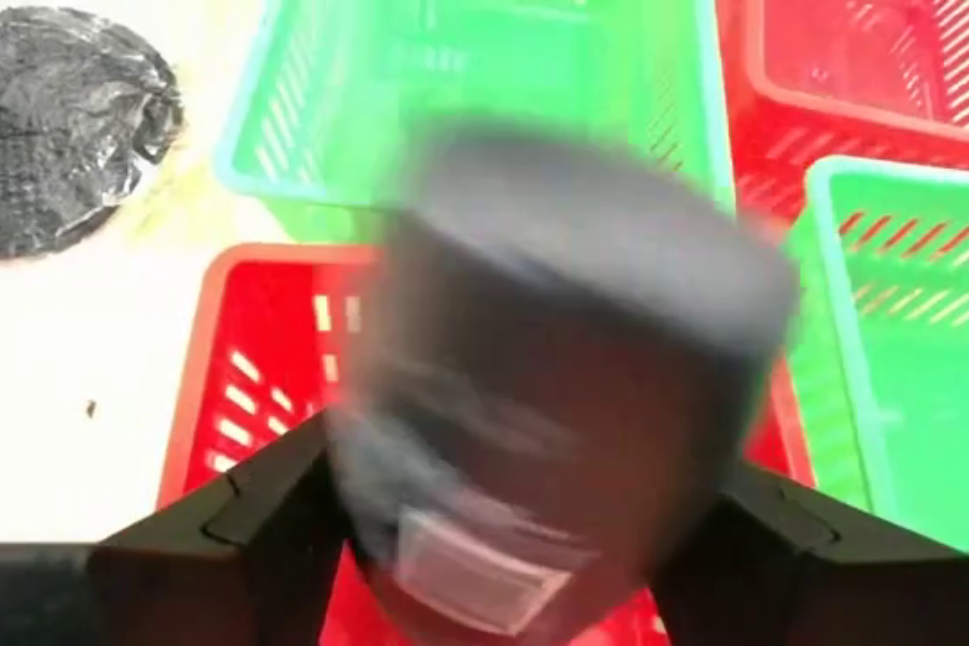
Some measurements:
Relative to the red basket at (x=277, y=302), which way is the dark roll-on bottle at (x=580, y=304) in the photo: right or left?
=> Right
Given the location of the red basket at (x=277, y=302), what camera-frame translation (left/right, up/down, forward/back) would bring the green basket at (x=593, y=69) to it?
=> 9.3 cm to the left / 9.0 cm down / 9.0 cm back
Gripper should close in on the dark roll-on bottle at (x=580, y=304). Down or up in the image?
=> Up
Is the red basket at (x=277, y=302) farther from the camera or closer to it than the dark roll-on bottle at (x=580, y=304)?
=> Farther
